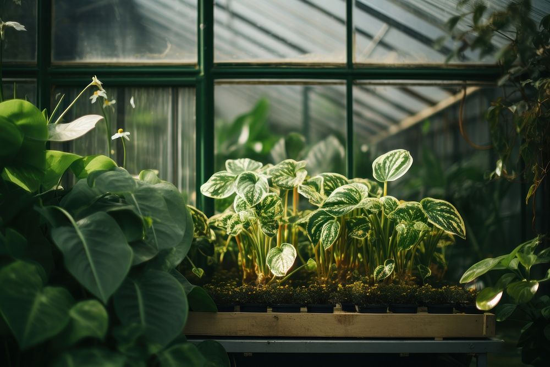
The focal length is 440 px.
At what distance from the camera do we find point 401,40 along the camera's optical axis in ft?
9.39

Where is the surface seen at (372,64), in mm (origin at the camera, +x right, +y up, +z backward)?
(639, 781, -2863)

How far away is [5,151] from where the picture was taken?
1.60 metres

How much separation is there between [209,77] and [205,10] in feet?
1.42

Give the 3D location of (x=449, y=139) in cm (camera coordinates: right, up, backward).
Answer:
(114, 29, -286)

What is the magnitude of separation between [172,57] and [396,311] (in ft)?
6.75

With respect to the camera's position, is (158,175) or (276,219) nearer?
(276,219)

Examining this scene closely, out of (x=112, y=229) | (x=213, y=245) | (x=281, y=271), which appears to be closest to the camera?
(x=112, y=229)

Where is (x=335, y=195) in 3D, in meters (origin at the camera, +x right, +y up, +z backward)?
(0.29, -0.06, -2.13)

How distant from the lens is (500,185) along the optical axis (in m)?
2.86

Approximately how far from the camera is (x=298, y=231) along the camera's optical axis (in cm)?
288

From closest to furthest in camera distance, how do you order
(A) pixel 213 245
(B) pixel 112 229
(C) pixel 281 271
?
(B) pixel 112 229
(C) pixel 281 271
(A) pixel 213 245

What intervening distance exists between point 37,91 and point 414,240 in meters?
2.49

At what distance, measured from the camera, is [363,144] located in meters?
2.86

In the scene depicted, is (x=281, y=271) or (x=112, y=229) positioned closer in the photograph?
(x=112, y=229)

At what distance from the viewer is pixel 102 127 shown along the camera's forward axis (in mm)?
2891

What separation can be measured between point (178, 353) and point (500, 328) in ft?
7.40

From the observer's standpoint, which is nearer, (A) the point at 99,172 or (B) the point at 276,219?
(A) the point at 99,172

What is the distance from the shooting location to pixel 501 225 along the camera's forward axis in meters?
2.85

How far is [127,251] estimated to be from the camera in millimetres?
1458

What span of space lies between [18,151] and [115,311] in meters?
0.73

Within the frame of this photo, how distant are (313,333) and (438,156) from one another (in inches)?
57.6

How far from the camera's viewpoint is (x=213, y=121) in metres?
2.86
